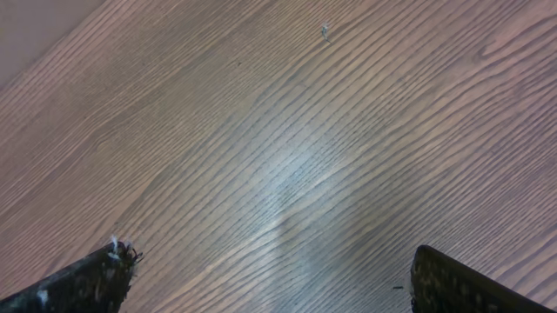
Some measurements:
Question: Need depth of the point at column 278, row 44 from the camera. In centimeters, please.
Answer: around 33.1 cm

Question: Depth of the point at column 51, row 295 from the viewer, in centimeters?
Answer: around 6.1 cm

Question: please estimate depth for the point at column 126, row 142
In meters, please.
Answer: around 0.344 m

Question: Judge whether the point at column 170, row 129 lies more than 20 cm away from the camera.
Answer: yep

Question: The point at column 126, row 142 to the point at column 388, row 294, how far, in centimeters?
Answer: around 33.5 cm

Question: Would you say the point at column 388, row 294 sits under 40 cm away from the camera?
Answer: yep

